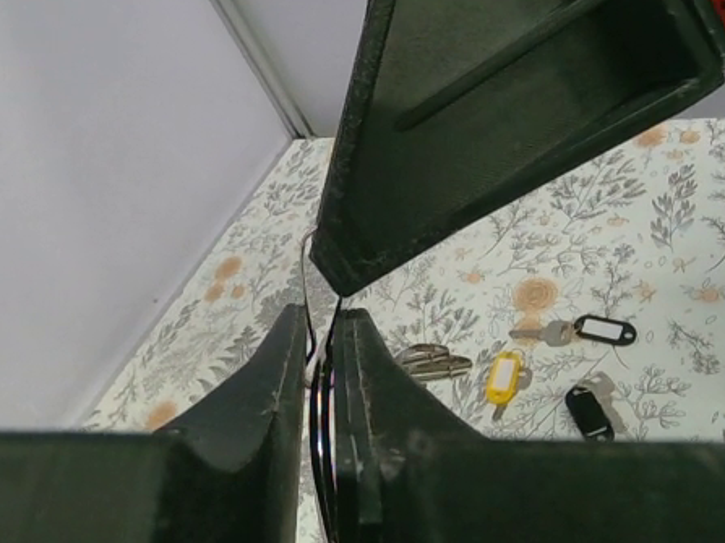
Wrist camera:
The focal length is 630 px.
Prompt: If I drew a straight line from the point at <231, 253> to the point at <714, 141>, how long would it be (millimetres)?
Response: 568 millimetres

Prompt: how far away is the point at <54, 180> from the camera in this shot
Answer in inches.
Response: 27.7 inches

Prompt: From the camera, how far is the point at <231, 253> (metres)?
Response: 0.833 metres

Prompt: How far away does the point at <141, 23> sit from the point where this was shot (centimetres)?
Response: 77.2 centimetres

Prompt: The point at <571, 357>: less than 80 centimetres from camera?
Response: yep

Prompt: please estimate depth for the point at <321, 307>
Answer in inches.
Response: 27.1 inches

